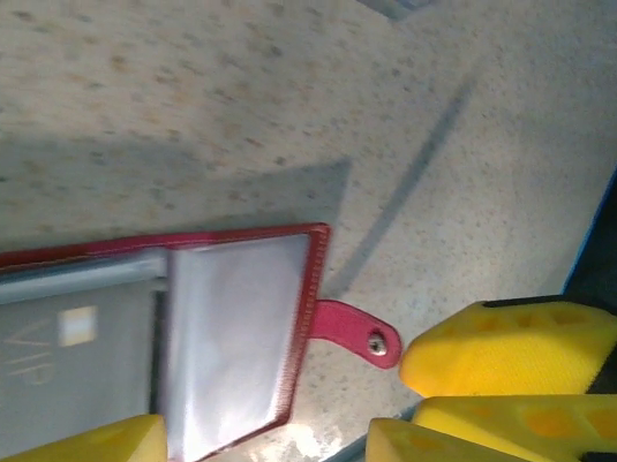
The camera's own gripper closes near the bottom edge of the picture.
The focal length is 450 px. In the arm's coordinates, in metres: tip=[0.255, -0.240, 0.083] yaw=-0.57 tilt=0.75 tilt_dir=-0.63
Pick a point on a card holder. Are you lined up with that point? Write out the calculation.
Card holder: at (313, 301)
Spot straight below the gripper: (129, 321)
Offset right in the image: about 0.086 m
Offset up in the image: about -0.032 m, ignoring height (the point only appears above the landing spot because of the viewpoint)
Image right, in the arm's axes = (cos(yaw), sin(yaw)) = (cos(-0.57), sin(-0.57)) = (0.842, -0.540)
Image up, in the arm's axes = (-sin(yaw), cos(yaw)) = (0.540, 0.842)
Move = offset right * image right + offset up * image up = 0.086 * (0.842, -0.540) + (-0.032) * (0.540, 0.842) = (0.055, -0.073) m
New position = tip + move = (0.255, -0.240) + (0.055, -0.073) = (0.310, -0.313) m
Distance to move = sqrt(0.055^2 + (-0.073)^2) = 0.091 m
Lined up (within 0.02 m)? 0.091 >= 0.02, so no
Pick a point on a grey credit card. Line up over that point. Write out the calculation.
Grey credit card: at (64, 368)
Spot straight below the gripper: (129, 321)
Offset right in the image: about -0.020 m
Offset up in the image: about -0.007 m
Image right, in the arm's axes = (cos(yaw), sin(yaw)) = (cos(-0.57), sin(-0.57)) = (0.842, -0.540)
Image up, in the arm's axes = (-sin(yaw), cos(yaw)) = (0.540, 0.842)
Move = offset right * image right + offset up * image up = -0.020 * (0.842, -0.540) + (-0.007) * (0.540, 0.842) = (-0.021, 0.005) m
New position = tip + move = (0.255, -0.240) + (-0.021, 0.005) = (0.234, -0.235) m
Distance to move = sqrt((-0.021)^2 + 0.005^2) = 0.022 m
Lined up before moving (within 0.02 m)? 0.022 >= 0.02, so no
